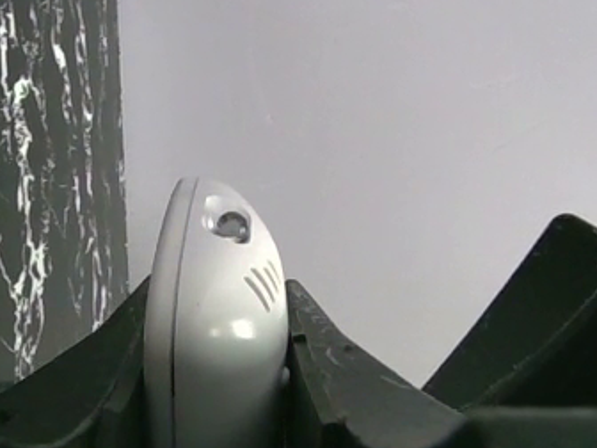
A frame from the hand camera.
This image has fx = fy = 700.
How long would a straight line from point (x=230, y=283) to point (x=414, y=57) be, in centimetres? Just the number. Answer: 67.0
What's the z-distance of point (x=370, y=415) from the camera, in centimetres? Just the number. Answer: 7.7
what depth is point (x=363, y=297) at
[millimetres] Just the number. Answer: 767
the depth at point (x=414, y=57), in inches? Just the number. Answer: 28.5
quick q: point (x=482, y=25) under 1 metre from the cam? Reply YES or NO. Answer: YES
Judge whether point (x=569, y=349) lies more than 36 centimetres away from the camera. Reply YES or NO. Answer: NO
